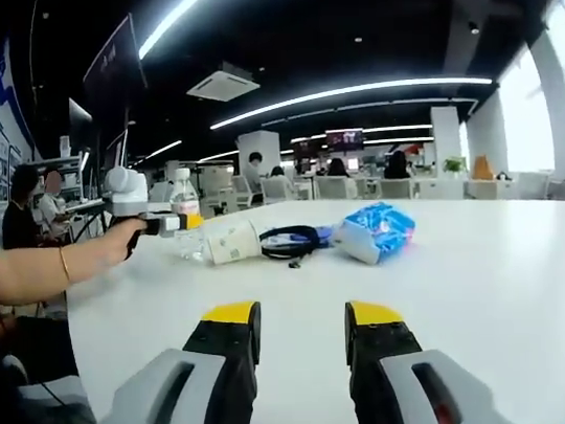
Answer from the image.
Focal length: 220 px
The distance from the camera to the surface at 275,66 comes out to 11.2ft.
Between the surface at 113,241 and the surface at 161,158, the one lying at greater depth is the surface at 161,158.
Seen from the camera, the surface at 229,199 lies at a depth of 15.0ft.
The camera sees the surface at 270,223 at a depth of 2.5ft.
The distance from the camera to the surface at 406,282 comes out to 0.8ft.
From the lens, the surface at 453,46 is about 6.5ft away.
